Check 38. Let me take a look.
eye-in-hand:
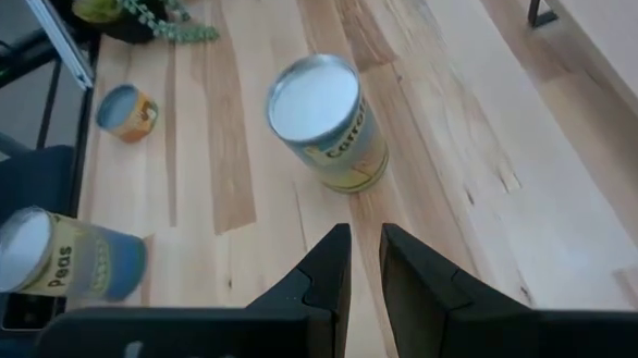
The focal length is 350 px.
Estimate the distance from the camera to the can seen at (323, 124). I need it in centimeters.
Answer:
22.1 cm.
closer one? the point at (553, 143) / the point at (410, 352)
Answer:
The point at (410, 352).
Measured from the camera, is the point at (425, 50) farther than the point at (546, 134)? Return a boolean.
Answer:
True
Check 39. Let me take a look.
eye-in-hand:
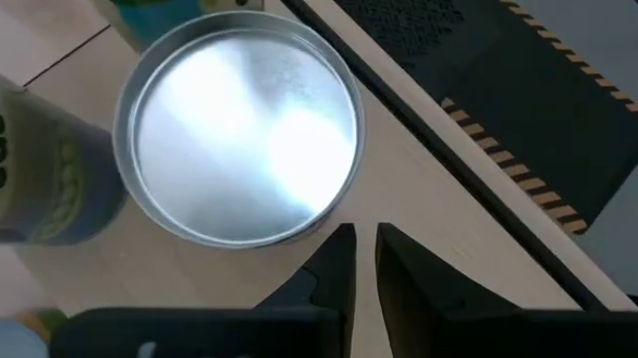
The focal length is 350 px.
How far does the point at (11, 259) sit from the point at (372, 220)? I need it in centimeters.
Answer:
22.8 cm.
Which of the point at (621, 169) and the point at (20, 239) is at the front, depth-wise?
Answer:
The point at (20, 239).
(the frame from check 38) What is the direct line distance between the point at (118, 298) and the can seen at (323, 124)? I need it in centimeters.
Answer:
27.7 cm.
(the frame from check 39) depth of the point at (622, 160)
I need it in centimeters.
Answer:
100.0 cm.
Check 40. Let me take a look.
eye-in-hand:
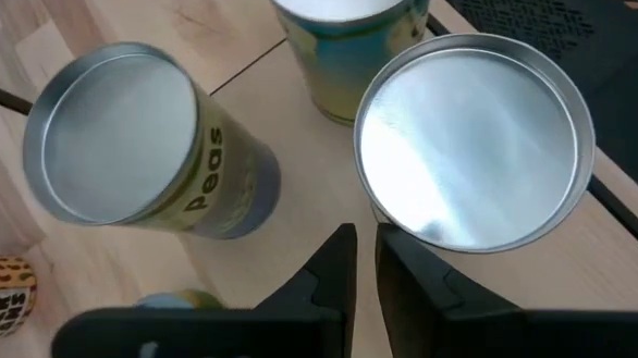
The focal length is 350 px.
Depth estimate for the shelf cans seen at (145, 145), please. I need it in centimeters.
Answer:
11.8 cm.
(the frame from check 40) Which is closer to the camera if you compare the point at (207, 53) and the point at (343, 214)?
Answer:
The point at (343, 214).
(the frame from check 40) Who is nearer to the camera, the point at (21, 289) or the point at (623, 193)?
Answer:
The point at (623, 193).
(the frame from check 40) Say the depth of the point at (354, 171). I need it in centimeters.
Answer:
20.5 cm.
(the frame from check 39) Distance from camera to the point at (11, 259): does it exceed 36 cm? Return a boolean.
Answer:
False
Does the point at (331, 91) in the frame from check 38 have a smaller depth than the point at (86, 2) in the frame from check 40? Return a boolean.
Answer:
True
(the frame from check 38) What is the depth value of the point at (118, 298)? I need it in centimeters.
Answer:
34.4 cm.
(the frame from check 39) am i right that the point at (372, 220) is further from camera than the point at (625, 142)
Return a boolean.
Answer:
False
